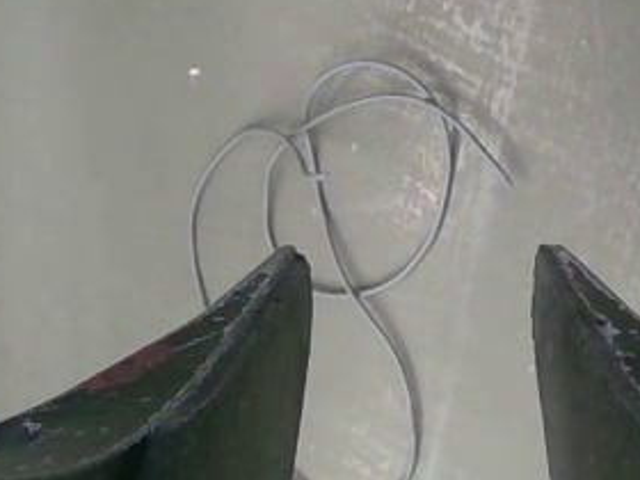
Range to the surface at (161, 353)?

10.3 cm

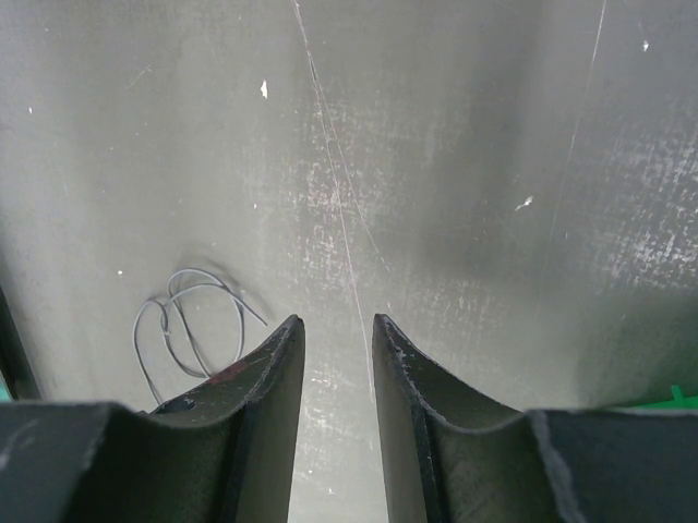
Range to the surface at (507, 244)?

15.7 cm

